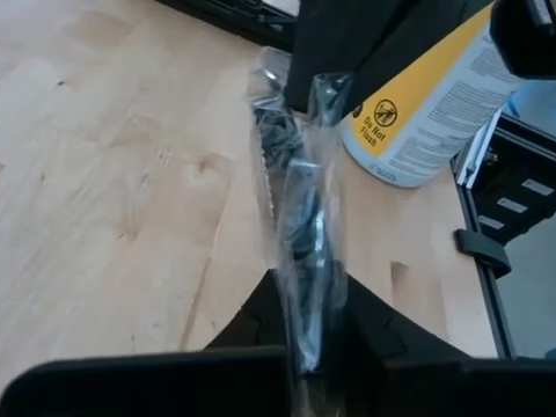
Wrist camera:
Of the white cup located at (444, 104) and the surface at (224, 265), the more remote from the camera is the white cup located at (444, 104).
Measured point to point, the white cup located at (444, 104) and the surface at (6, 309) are 0.321 m apart.
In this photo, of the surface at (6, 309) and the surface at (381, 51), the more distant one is the surface at (6, 309).
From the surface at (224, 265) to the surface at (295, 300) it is 0.173 m.
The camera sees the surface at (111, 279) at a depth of 0.214 m.
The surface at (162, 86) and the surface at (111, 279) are 0.194 m apart.
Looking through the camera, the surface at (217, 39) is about 0.416 m away.
